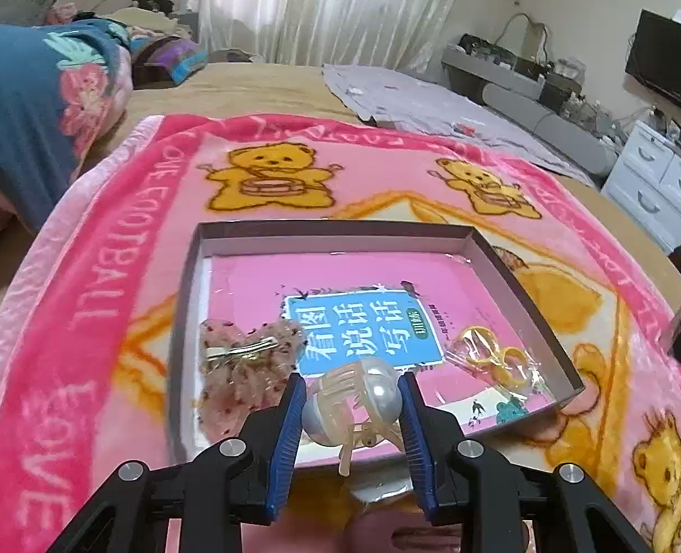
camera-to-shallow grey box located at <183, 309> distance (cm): 23
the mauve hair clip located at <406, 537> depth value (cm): 14
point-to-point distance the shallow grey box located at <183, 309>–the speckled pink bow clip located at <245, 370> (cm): 7
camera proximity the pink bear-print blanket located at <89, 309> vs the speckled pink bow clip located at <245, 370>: speckled pink bow clip
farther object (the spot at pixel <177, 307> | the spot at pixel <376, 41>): spot at pixel <376, 41>
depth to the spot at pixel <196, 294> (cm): 27
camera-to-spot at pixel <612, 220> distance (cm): 65
